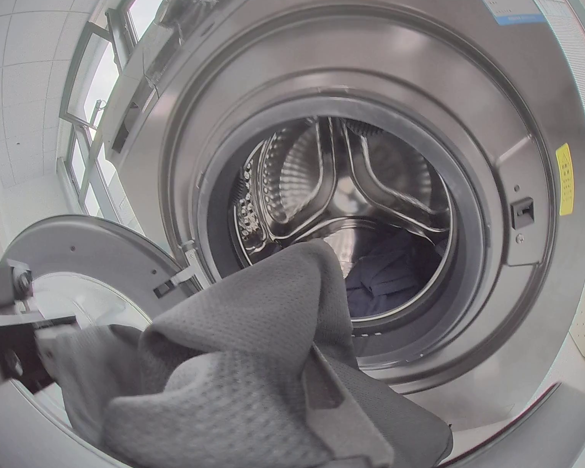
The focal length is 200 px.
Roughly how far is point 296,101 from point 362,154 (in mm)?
295

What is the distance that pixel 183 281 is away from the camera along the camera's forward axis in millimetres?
265

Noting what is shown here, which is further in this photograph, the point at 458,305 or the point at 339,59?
the point at 458,305

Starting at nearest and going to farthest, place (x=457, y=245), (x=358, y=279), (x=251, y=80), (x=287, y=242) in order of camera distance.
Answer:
(x=251, y=80)
(x=457, y=245)
(x=358, y=279)
(x=287, y=242)

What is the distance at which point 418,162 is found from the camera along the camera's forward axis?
36.3cm

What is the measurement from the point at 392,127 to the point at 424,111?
28 mm

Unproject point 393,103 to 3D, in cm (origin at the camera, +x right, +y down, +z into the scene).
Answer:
(7.1, -8.9, 11.3)

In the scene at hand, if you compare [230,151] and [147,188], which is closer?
[230,151]

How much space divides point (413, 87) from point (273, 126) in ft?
0.37

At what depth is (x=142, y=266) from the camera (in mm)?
230

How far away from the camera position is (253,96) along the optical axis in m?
0.15

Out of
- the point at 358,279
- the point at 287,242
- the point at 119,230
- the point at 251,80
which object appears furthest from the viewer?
the point at 287,242

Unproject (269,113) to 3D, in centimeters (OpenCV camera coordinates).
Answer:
(-1.8, -9.9, 14.7)

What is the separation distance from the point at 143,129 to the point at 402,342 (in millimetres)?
431

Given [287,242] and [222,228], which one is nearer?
[222,228]

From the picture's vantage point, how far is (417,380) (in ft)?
0.68

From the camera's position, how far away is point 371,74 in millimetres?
114

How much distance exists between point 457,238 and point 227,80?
0.891 ft

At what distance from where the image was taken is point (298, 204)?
0.50 m

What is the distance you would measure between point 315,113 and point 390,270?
298 mm

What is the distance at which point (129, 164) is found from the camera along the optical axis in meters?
0.25

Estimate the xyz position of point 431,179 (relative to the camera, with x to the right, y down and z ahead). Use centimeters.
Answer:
(29.5, -11.3, 36.6)

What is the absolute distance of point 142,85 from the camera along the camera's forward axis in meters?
0.17
